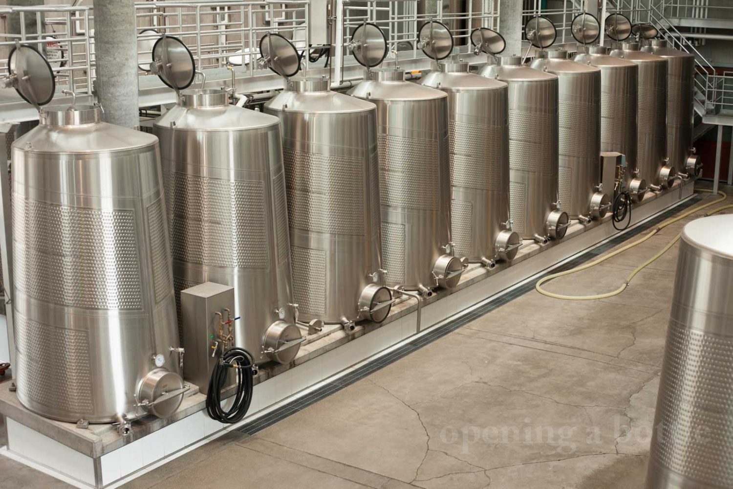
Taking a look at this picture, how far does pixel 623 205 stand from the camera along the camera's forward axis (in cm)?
1106

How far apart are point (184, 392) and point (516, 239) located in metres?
4.23

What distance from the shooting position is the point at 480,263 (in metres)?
8.74

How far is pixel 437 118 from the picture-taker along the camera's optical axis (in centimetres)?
769

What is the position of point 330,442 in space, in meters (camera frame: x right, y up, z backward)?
(-0.24, -1.30, -5.79)

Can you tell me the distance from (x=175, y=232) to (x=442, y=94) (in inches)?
115

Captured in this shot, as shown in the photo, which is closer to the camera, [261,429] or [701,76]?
[261,429]

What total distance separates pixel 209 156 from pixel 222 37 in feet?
20.5

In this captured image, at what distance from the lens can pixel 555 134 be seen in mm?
9531

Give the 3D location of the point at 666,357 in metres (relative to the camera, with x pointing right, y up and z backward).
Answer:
(1.37, -0.52, -4.02)

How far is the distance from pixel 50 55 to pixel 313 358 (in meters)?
6.56

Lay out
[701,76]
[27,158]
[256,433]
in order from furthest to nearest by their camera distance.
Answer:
[701,76] > [256,433] > [27,158]

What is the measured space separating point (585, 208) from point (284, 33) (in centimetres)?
471

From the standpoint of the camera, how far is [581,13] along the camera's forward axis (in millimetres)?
12227

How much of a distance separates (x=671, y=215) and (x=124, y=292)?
902 centimetres

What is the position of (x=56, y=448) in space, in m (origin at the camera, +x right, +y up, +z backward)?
(-1.87, -1.23, -5.32)

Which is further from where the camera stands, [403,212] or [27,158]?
[403,212]

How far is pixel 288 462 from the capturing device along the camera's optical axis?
5520 millimetres

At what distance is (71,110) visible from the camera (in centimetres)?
514

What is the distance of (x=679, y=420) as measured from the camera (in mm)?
3889

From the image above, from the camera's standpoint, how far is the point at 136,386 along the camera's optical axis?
5.28 m

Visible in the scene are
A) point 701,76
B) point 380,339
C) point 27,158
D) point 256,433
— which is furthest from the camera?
point 701,76

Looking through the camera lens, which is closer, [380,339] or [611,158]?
[380,339]
